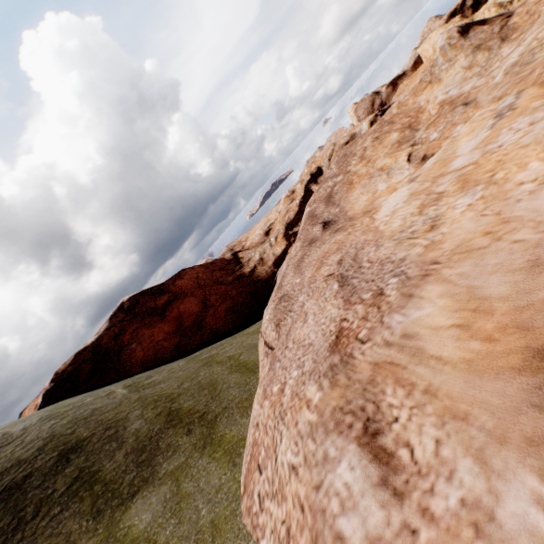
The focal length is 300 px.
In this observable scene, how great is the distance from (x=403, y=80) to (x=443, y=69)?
39027 millimetres

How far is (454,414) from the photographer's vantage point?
3.96 meters

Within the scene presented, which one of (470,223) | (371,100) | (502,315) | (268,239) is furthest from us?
(371,100)

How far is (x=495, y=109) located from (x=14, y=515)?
20.6 meters

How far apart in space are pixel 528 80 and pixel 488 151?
6.41 metres

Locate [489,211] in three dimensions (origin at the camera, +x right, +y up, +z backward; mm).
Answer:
(5131, 1416, -6965)

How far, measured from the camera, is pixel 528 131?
7956 mm

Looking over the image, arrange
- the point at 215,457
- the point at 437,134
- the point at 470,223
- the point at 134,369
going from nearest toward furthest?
the point at 470,223, the point at 215,457, the point at 437,134, the point at 134,369

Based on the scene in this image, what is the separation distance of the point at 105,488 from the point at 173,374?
23.0ft

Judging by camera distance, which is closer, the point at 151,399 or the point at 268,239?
the point at 151,399

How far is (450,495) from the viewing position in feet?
10.6

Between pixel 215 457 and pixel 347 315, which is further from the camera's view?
pixel 215 457

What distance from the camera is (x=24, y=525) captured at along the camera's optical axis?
9.24 m

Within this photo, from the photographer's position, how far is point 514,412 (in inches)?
140

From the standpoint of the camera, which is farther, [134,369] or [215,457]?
[134,369]

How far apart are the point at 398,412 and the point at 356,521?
1.49 m

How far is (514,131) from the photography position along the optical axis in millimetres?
8440

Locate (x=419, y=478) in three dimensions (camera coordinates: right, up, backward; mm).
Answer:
(1795, -2523, -3620)

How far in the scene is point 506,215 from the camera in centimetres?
650

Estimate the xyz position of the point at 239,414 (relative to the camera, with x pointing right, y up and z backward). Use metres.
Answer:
(-1.13, -4.97, -10.35)

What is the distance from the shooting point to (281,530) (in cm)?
511

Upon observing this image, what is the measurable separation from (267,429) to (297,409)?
1489mm

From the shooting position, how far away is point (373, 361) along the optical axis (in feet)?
18.6
